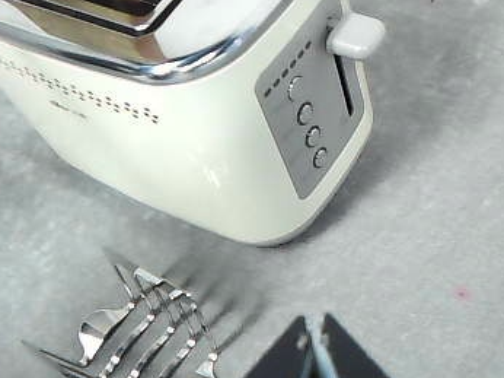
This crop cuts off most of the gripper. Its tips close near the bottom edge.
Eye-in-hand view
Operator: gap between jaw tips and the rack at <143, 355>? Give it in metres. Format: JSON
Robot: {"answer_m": 0.329}
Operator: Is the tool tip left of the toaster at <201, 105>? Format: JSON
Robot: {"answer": false}
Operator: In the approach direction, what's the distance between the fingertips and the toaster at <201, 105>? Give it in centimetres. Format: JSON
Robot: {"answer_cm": 21.4}
